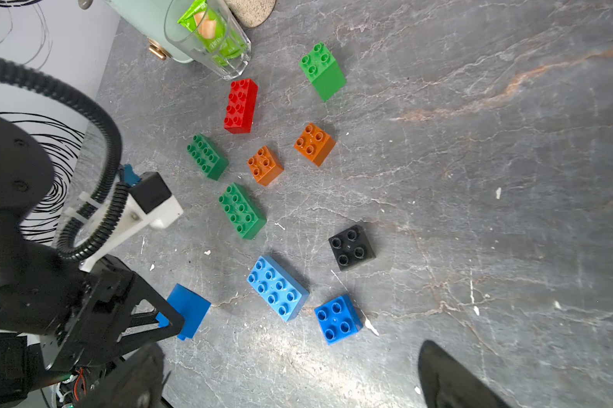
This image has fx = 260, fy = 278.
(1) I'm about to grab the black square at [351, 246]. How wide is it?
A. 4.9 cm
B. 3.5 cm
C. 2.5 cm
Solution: B.
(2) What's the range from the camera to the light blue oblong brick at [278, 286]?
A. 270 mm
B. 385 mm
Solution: A.
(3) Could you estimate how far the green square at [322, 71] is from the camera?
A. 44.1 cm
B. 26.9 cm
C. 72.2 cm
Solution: B.
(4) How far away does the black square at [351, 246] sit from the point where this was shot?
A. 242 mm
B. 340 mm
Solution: A.
